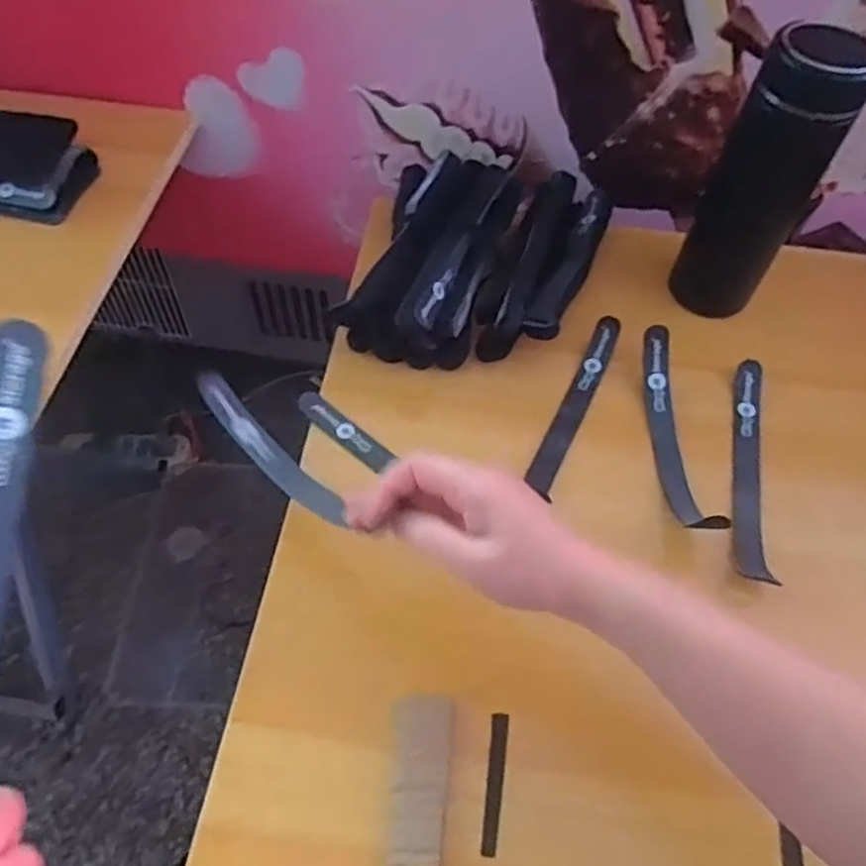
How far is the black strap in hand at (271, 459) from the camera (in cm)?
43.8
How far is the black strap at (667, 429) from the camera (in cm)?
51.1
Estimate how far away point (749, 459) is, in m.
0.514
